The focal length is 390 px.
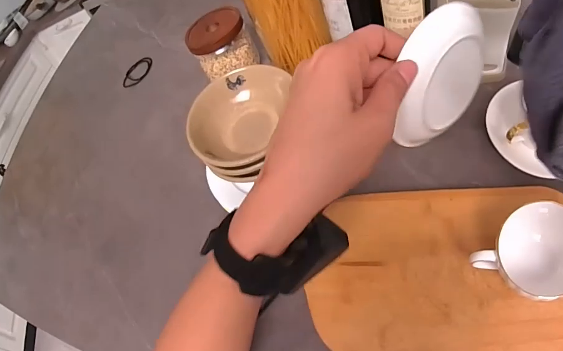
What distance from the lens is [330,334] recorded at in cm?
35.1

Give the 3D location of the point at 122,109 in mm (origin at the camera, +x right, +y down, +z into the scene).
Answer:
(-309, -117, 680)

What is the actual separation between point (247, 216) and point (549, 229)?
0.247 meters

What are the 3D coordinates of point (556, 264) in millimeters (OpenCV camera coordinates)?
(224, 79, 257)

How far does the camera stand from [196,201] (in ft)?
1.669

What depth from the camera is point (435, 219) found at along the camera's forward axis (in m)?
0.366

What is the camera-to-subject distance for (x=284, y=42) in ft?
1.630

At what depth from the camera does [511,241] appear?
0.279m

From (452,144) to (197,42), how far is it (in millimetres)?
371

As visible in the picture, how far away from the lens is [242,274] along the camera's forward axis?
252 millimetres

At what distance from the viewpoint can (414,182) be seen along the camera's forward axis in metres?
0.416

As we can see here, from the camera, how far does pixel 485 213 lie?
13.87 inches

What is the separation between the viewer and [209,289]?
0.261 m

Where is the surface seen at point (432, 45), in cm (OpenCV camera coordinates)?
(10.5, -9.6, 25.3)
